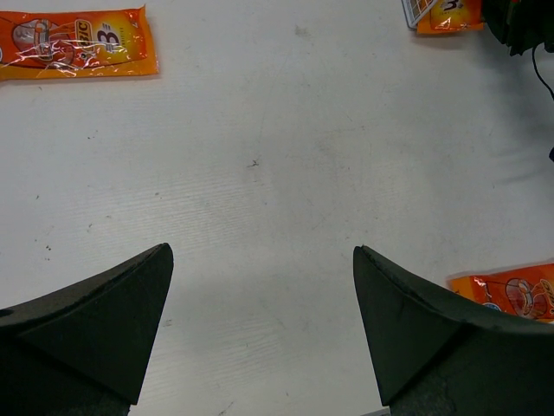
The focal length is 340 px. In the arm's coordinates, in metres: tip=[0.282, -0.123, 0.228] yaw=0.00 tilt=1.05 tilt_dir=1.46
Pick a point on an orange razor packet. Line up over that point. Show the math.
Orange razor packet: at (80, 43)
Spot straight below the gripper: (233, 258)
Error right in the picture: about -0.160 m
Error up in the picture: about 0.206 m
Picture right, in the arm's axes = (cos(yaw), sin(yaw)) = (cos(0.00), sin(0.00)) = (1.000, 0.000)
Picture up, in the arm's axes = (-sin(yaw), cos(yaw)) = (0.000, 1.000)
Move = error right * picture right + error up * picture up = -0.160 * (1.000, 0.000) + 0.206 * (0.000, 1.000) = (-0.160, 0.206) m
Goal = tip + move = (0.282, -0.123) + (-0.160, 0.206) = (0.122, 0.083) m
Length of the move = sqrt((-0.160)^2 + 0.206^2) = 0.261 m
Lined up before the move (within 0.02 m)? 0.261 >= 0.02, so no
